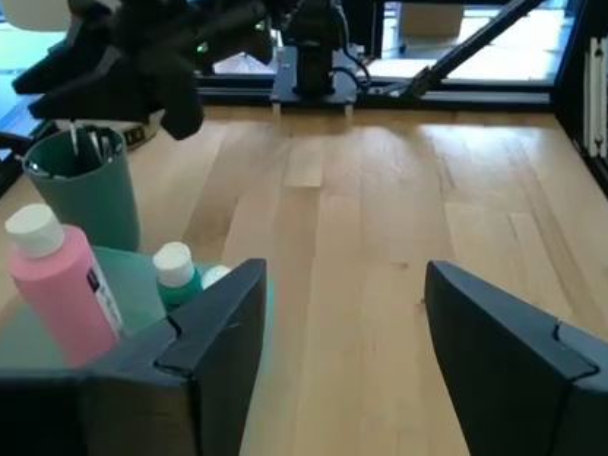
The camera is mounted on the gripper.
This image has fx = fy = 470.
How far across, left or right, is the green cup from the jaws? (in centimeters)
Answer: 19.2 cm to the left
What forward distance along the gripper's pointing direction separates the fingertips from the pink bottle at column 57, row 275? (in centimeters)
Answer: around 16.5 cm
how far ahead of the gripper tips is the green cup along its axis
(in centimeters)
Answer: around 28.3 cm
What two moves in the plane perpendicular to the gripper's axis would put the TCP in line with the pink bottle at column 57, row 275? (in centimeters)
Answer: 16.4 cm to the left, 9.2 cm down
